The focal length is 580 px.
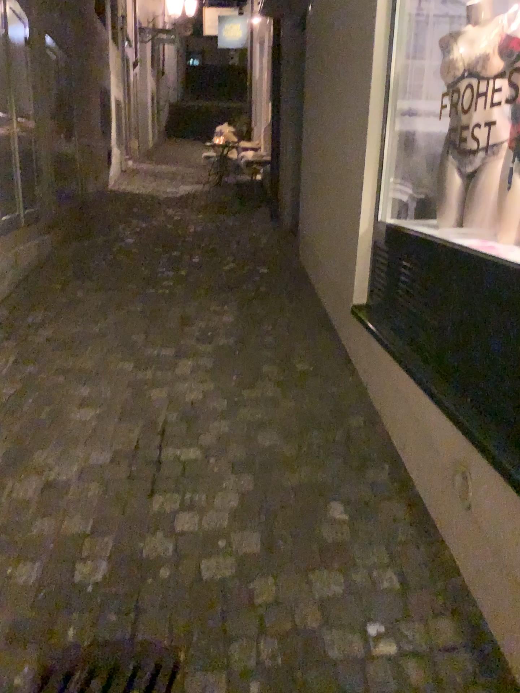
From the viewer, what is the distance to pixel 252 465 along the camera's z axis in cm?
233

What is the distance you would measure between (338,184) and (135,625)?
2633 millimetres

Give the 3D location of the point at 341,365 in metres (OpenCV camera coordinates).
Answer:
(0.46, 0.15, 3.24)

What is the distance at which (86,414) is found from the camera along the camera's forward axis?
2.69 m

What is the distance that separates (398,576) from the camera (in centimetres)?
177

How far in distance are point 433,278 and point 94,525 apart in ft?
4.95

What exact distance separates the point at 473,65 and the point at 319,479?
67.6 inches

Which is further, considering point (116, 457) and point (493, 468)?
point (116, 457)

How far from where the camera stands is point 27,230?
4.55 meters

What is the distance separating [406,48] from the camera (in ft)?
9.23

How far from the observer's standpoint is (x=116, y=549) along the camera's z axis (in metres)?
1.88

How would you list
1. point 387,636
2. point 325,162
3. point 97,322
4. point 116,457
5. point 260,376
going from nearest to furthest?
point 387,636, point 116,457, point 260,376, point 97,322, point 325,162

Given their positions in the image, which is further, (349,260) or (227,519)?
(349,260)

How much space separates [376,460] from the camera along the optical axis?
2369mm

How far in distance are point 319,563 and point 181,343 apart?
6.49 feet

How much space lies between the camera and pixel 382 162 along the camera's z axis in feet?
9.75

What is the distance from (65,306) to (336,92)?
7.55 ft

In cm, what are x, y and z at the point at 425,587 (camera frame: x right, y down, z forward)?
(50, 75, 173)

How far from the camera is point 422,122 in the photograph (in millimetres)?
2889

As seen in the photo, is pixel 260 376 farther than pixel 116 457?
Yes

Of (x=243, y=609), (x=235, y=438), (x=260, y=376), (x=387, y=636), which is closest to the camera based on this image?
(x=387, y=636)

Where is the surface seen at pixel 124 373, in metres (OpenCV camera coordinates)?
(-0.73, 0.19, 3.13)

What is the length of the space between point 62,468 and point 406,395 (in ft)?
4.53
